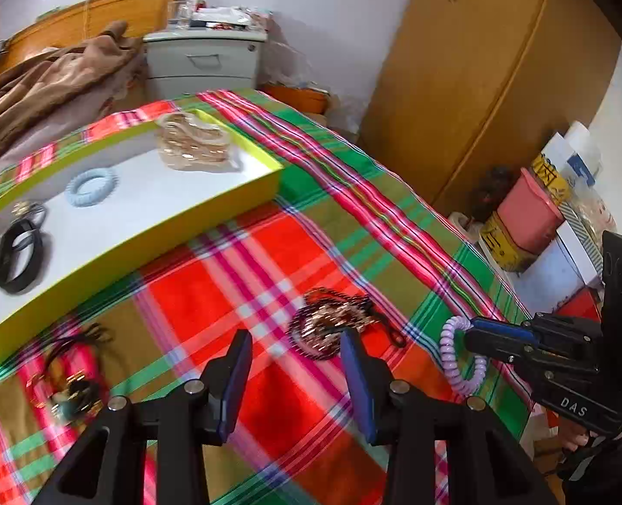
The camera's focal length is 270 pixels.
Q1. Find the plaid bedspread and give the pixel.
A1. (386,212)

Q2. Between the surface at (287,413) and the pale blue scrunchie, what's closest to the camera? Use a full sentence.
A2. Measured from the camera, the closer of the surface at (287,413) and the pale blue scrunchie is the surface at (287,413).

